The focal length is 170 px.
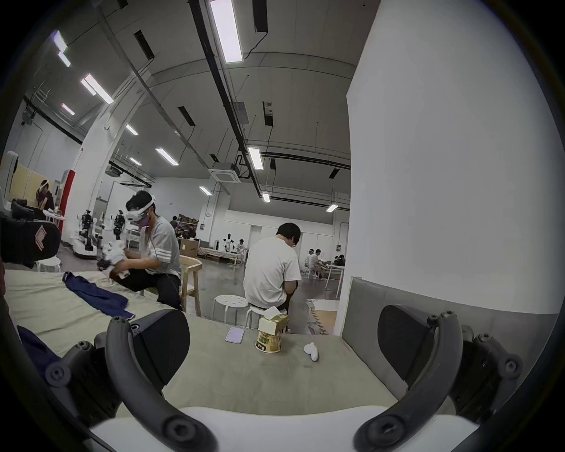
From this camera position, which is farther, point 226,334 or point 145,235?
point 145,235

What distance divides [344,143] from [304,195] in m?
4.385

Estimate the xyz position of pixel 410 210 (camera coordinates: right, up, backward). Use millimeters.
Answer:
(616, 76, -650)

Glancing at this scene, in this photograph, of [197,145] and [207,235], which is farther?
[207,235]

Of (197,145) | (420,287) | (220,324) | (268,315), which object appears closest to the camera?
(420,287)

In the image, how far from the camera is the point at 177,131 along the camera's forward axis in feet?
14.378

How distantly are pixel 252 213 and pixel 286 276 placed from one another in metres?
7.943

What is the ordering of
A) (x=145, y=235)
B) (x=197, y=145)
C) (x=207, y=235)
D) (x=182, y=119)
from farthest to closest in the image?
(x=207, y=235) > (x=197, y=145) > (x=182, y=119) > (x=145, y=235)

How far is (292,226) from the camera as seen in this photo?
150.8 centimetres

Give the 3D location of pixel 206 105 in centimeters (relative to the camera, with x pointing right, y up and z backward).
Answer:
(-262.8, 419.1, -440.8)

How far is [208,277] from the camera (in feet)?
13.541

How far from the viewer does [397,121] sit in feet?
2.411

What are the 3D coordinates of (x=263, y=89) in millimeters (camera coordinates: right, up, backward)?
(-546, 4022, -3808)

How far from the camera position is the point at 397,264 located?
0.697 metres

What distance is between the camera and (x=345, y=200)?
9.329m

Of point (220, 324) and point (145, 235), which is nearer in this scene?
point (220, 324)

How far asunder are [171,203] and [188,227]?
6.537 feet

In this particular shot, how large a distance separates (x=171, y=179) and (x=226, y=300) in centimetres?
1043.5

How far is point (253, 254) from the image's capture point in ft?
4.461

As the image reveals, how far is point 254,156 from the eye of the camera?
436.6 cm

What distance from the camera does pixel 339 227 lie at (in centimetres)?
898.1

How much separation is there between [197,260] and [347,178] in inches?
333.35

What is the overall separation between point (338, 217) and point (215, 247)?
692.9cm
